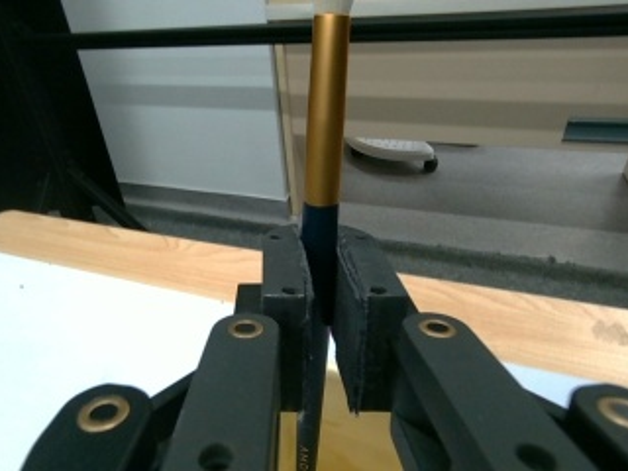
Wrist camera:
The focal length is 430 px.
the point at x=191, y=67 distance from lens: 53.4 inches
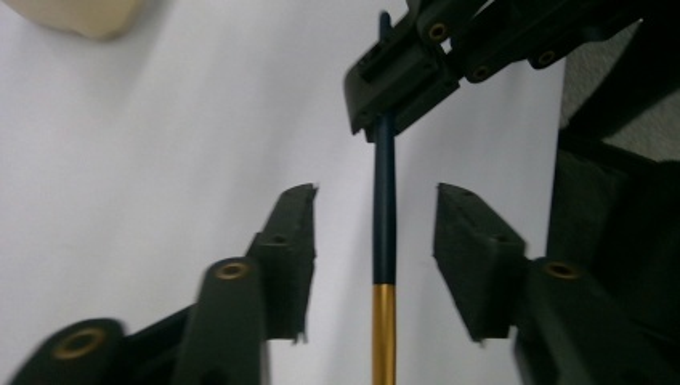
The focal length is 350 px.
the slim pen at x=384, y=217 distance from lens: 4.4 inches
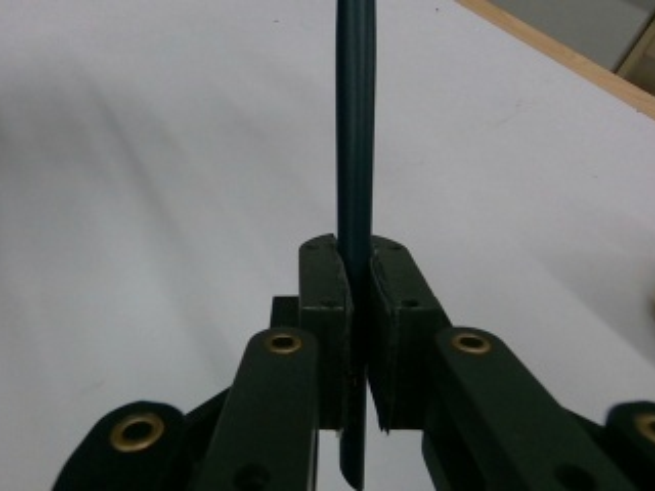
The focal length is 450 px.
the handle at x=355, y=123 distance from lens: 3.0 inches
